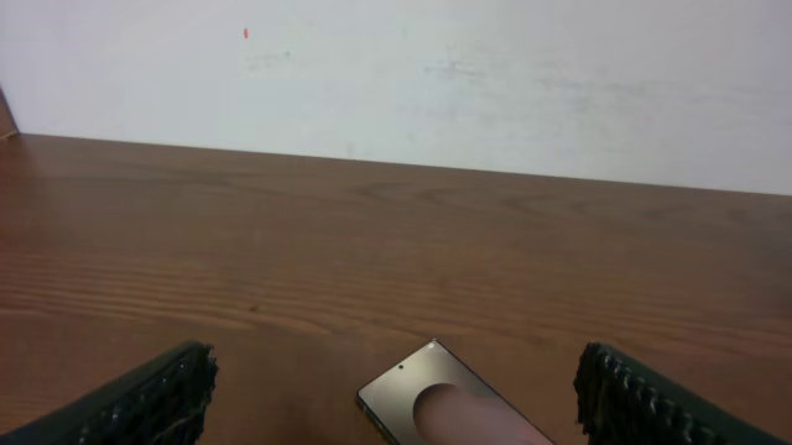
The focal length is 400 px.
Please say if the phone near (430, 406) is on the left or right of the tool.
Right.
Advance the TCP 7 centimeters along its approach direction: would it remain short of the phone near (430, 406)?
Yes.
